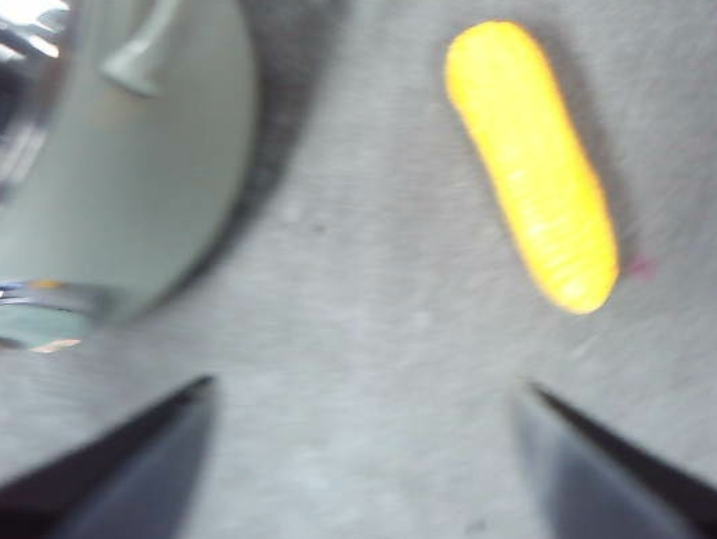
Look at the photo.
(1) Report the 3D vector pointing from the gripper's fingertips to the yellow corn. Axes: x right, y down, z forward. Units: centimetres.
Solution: (5.5, -10.8, 14.1)
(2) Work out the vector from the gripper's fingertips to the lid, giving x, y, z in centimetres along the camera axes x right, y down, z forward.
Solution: (-19.4, -17.0, 19.5)
